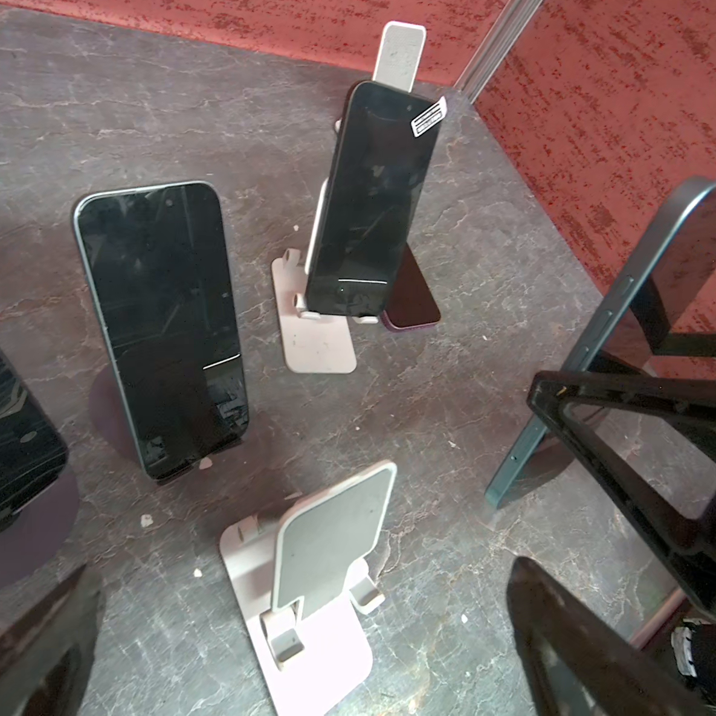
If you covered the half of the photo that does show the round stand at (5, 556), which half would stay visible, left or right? right
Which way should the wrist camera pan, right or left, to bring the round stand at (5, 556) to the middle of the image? left
